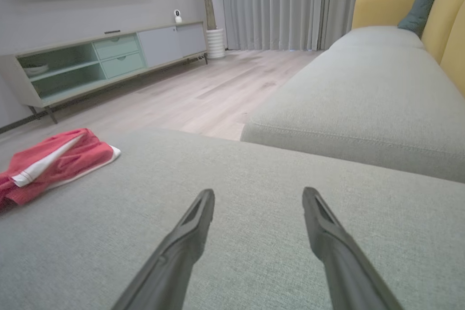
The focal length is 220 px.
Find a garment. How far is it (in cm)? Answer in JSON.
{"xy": [46, 171], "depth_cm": 31.5}
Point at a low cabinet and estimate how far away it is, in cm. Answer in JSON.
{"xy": [100, 62], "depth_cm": 180.1}
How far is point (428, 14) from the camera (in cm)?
155.4
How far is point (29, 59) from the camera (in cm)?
153.0
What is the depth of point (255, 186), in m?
0.28
